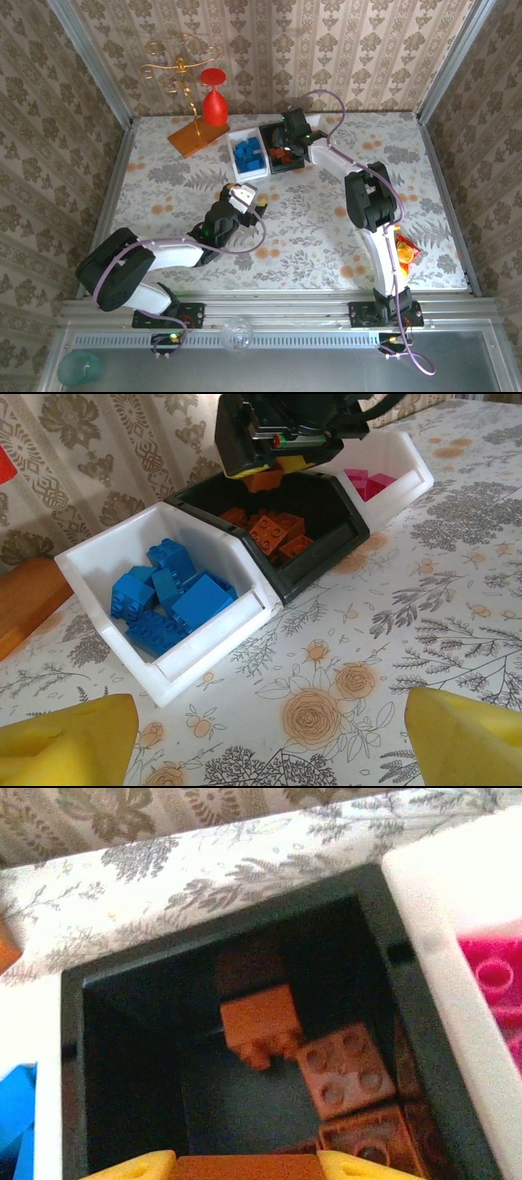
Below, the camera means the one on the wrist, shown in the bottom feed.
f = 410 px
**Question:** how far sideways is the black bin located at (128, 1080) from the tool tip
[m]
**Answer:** 0.044 m left

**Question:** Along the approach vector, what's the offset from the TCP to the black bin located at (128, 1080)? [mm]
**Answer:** 64 mm

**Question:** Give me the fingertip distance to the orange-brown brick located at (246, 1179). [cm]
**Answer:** 1.6 cm

